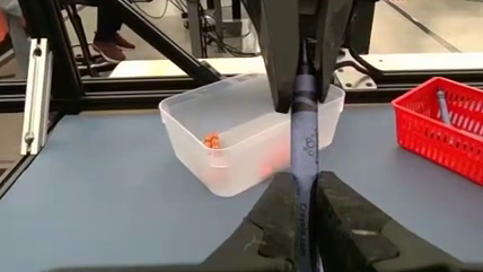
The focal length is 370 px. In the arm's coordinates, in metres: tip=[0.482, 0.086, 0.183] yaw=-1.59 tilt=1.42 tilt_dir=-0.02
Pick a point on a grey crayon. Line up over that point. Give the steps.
Grey crayon: pixel (305, 106)
Where the gripper would land: (307, 196)
Offset right in the image ≈ 0.000 m
Offset up in the image ≈ 0.013 m
Image right, in the arm's axes = (cos(yaw), sin(yaw)) = (cos(-1.59), sin(-1.59)) = (-0.019, -1.000)
Image up, in the arm's axes = (-sin(yaw), cos(yaw)) = (1.000, -0.019)
Move = offset right · image right + offset up · image up = 0.000 · (-0.019, -1.000) + 0.013 · (1.000, -0.019) = (0.013, 0.000) m
Goal = tip + move = (0.482, 0.086) + (0.013, 0.000) = (0.495, 0.086) m
Length of the move = √(0.013² + 0.000²) = 0.013 m
Lined up before moving (within 0.02 m)? 0.013 < 0.02, so yes
